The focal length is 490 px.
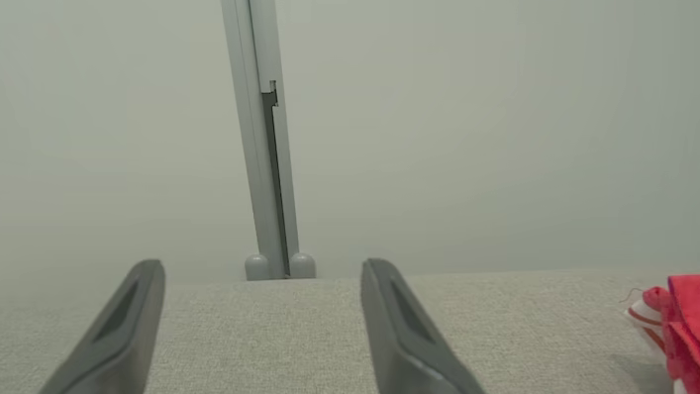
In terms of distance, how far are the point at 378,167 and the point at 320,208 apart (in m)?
0.101

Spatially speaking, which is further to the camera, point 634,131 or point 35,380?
point 634,131

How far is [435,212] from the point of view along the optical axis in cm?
72.5

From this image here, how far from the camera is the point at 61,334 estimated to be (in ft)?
1.116

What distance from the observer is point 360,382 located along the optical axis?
11.20 inches

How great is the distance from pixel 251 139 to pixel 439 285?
0.380m

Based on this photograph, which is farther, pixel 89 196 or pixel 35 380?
pixel 89 196

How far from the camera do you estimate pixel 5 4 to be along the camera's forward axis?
61.4cm

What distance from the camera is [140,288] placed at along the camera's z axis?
0.087 metres

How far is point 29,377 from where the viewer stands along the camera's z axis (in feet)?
0.941

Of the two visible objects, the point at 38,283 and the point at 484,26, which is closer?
the point at 484,26

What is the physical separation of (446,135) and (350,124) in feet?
0.414

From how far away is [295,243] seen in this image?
0.742 m

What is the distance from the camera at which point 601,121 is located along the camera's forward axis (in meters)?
0.686

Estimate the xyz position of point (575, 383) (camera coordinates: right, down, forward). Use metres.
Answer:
(0.122, 0.103, 0.289)

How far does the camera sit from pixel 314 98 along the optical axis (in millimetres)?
671

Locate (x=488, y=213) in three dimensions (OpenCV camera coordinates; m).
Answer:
(0.187, 0.024, 0.727)

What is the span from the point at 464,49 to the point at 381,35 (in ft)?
0.338

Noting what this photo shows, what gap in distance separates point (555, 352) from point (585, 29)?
0.467 meters

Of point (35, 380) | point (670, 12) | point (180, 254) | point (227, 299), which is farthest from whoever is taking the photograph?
point (180, 254)

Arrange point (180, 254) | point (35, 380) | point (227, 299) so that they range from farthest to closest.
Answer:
point (180, 254), point (227, 299), point (35, 380)

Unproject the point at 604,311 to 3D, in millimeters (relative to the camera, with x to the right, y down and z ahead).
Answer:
(171, 79, 367)

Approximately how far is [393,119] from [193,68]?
0.279 metres
